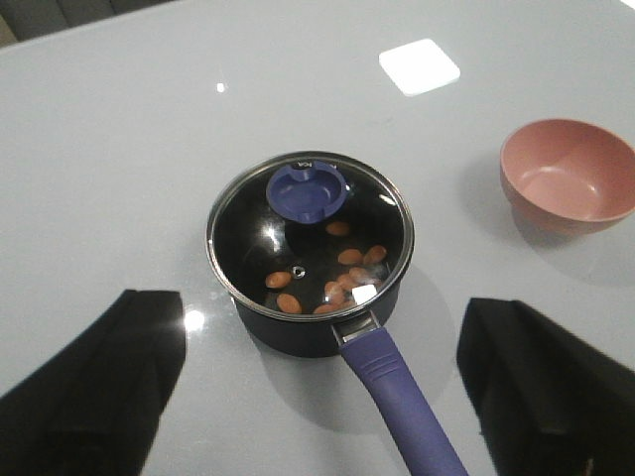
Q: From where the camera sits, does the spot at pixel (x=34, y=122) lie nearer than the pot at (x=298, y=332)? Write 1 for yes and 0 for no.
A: 0
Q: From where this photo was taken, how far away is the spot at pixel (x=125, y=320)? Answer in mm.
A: about 96 mm
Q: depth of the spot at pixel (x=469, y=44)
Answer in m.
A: about 0.685 m
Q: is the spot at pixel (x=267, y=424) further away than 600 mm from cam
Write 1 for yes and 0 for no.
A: 0
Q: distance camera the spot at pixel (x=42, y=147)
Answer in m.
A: about 0.595 m
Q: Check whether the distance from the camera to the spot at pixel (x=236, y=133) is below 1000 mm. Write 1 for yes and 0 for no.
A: 1
